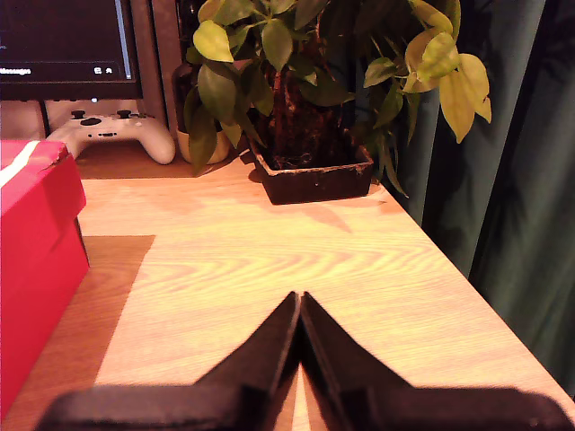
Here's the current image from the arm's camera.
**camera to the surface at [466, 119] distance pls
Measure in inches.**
Somewhere near 14.9 in.

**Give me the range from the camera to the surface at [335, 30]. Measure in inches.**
About 15.7 in.

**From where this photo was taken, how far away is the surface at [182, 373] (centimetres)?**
26.8 cm, roughly.

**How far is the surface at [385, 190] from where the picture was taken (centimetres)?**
49.4 cm.

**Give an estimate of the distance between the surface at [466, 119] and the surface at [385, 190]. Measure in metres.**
I'd say 0.138 m.

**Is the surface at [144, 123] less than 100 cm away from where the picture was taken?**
Yes.

